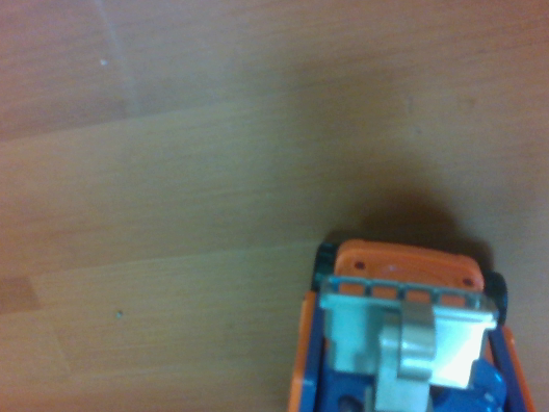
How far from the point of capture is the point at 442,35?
123mm

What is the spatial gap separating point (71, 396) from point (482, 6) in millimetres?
141

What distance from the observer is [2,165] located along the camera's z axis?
0.476 ft

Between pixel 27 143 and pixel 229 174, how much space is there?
4.6 centimetres

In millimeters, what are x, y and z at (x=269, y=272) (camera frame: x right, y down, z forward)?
(-1, 16, 150)

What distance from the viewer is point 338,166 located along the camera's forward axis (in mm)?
136

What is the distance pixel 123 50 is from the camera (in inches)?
5.17

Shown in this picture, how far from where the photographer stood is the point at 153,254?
15.3 centimetres

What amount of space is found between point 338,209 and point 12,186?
0.248 ft

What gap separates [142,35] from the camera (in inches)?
5.09

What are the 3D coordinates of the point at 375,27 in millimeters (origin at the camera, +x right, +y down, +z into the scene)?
(20, -35, 124)

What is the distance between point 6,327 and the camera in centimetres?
16.5

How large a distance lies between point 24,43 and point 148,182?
0.039m

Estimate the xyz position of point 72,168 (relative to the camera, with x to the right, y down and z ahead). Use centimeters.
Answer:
(-4.6, -0.9, 14.5)

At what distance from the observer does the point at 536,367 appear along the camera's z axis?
153 millimetres

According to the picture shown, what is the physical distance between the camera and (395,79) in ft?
0.418

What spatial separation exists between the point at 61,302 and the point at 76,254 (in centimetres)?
1.5

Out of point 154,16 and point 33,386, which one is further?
point 33,386

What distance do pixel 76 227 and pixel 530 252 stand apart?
0.104m
